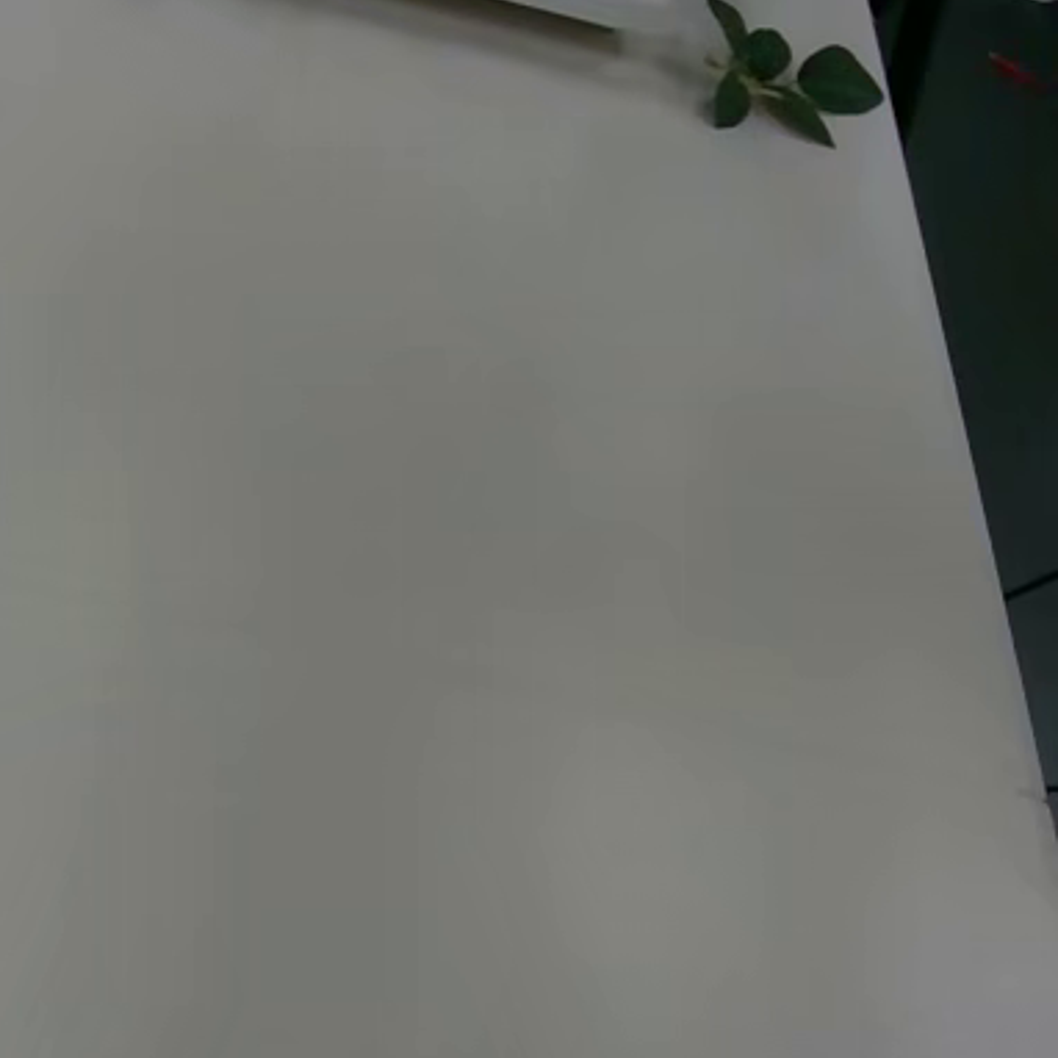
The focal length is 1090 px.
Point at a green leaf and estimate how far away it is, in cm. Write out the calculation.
Position in the image: (835, 78)
Edge pixels: (813, 55), (862, 112)
Size in pixels = sqrt((862 - 813)^2 + (112 - 55)^2) = 75 px
True size: about 4.9 cm
Depth = focal length * true size / size in pixels = 1090 * 4.9 / 75 = 71.2 cm
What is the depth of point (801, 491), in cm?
51.9
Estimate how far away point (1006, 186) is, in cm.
216.7
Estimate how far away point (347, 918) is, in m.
0.369
